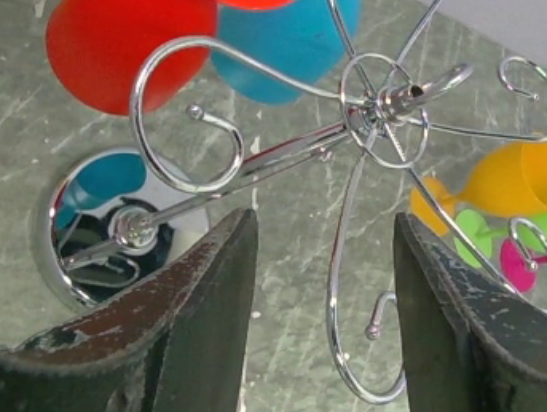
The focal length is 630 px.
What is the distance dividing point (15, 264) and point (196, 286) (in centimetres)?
43.4

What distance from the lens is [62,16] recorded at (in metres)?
0.333

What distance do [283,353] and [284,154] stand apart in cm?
34.2

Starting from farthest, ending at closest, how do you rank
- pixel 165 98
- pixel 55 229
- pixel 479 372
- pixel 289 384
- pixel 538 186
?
pixel 538 186
pixel 289 384
pixel 55 229
pixel 165 98
pixel 479 372

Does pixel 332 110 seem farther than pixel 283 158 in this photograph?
Yes

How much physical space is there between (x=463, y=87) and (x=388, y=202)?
0.248 metres

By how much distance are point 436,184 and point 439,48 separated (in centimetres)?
20.9

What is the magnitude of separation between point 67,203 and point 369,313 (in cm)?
33.1

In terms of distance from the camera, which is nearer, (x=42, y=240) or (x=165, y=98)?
(x=165, y=98)

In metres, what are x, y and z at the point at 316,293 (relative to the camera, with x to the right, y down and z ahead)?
(0.045, 0.086, 0.635)

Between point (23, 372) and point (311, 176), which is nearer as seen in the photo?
point (23, 372)

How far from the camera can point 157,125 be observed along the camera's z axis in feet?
1.896

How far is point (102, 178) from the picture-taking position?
51.7cm

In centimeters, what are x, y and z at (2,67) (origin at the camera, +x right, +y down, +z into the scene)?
(-21.7, -11.2, 51.3)

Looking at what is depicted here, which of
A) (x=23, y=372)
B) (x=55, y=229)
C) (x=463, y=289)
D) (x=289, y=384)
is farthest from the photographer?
(x=289, y=384)

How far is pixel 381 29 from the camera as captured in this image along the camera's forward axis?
2.564ft

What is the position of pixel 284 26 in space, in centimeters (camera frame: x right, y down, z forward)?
(0.7, -10.7, 36.3)

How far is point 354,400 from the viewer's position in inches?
24.92

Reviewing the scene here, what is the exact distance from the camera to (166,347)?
0.250 feet

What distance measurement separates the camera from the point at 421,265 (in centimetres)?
11.6

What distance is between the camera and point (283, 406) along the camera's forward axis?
1.928ft

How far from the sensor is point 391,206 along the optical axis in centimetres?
72.1

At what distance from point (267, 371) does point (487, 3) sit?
58.4 centimetres
